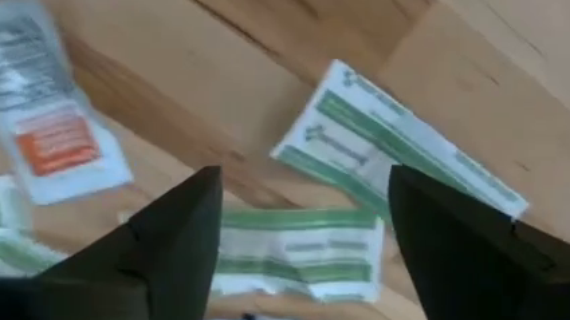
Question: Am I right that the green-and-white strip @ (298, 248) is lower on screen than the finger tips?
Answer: yes

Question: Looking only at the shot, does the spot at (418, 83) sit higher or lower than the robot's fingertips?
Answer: higher

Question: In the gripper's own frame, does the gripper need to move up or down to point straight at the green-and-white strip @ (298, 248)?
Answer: down

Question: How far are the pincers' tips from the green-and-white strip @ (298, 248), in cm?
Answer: 5.6

